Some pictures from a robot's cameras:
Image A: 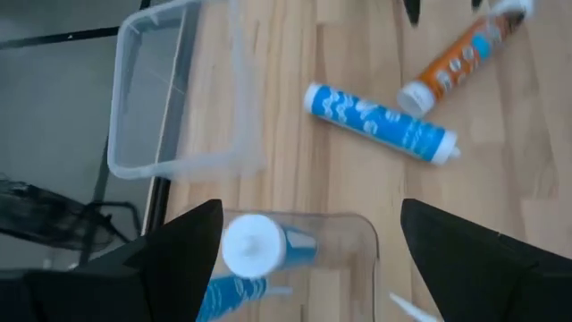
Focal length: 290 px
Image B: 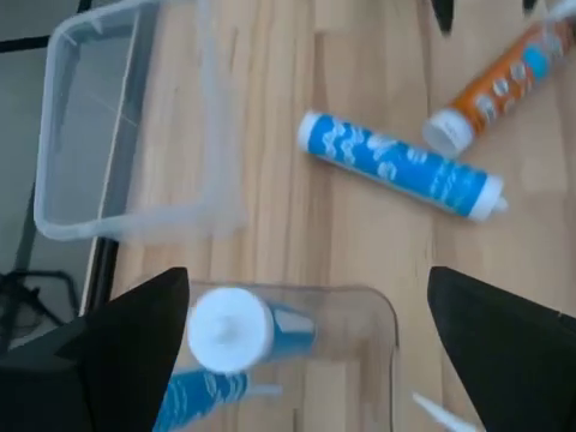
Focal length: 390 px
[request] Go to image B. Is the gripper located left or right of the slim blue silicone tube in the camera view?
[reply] Left.
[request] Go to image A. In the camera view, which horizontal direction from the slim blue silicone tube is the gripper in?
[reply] Left.
